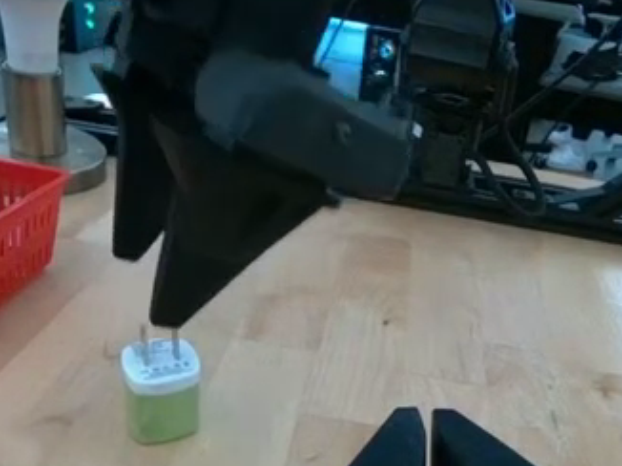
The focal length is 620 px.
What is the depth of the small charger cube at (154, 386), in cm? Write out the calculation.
Physical size ≈ 2.8 cm
Endpoints: (126, 386), (199, 386)
Size in the image = 199 − 126 = 73 px
Depth = focal length × physical size ÷ size in the image = 620 × 2.8 ÷ 73 = 23.8 cm
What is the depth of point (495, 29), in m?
0.46
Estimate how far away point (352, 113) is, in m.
0.15
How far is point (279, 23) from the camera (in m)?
0.18
